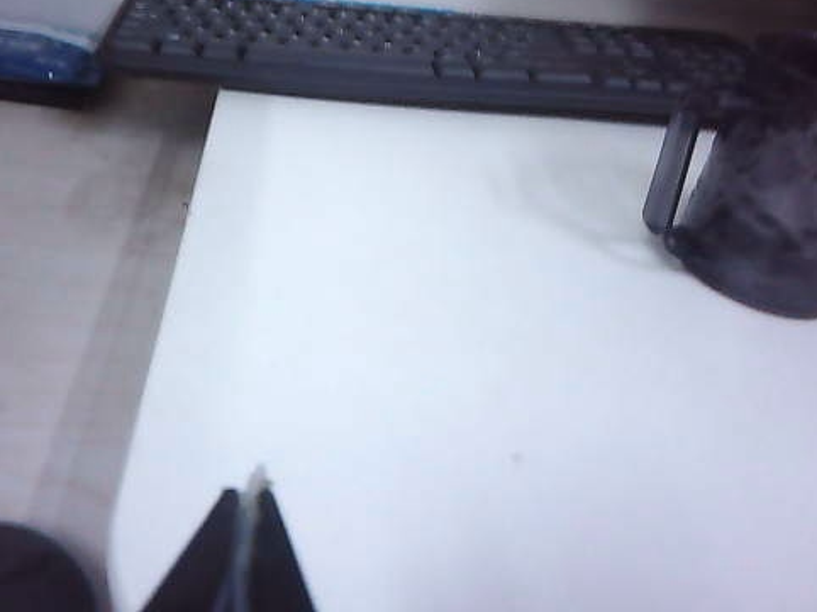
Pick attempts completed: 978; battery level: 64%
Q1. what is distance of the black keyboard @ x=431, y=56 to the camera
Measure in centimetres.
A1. 46.9 centimetres

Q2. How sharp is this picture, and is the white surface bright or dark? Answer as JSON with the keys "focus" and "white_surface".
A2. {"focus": "blurry", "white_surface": "bright"}

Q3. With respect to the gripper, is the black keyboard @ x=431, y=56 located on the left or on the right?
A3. Right

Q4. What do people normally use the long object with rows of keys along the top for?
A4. It is used for typing text and commands into a computer.

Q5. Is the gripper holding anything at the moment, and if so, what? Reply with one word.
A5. Nothing

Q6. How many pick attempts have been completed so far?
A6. 978 pick attempts

